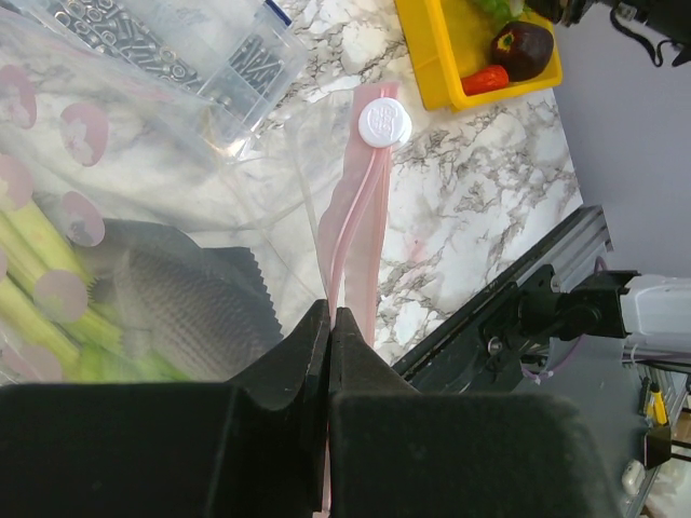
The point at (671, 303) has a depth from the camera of 449 millimeters.
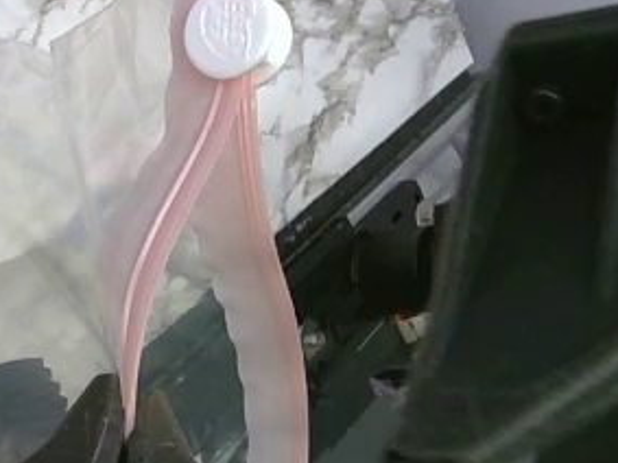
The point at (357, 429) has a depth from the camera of 640 millimeters.
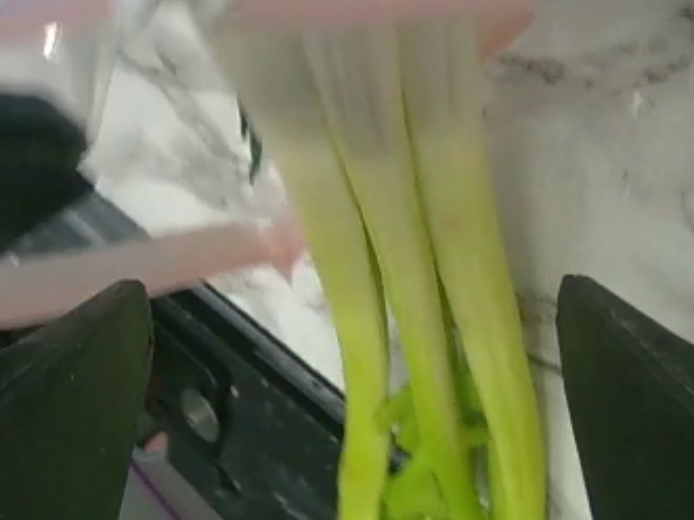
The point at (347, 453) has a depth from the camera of 294 millimeters.
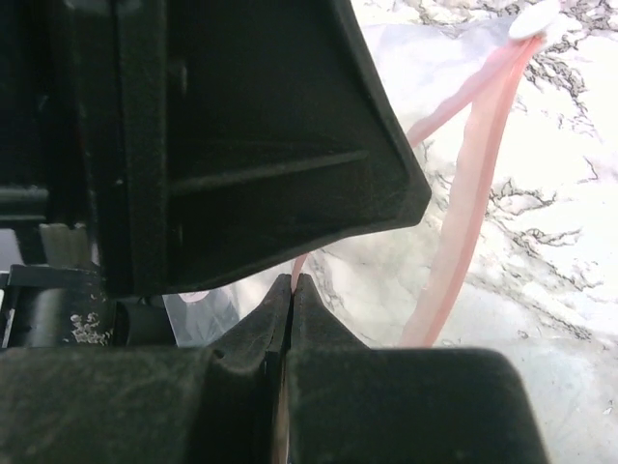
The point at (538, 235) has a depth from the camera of 234 millimeters.
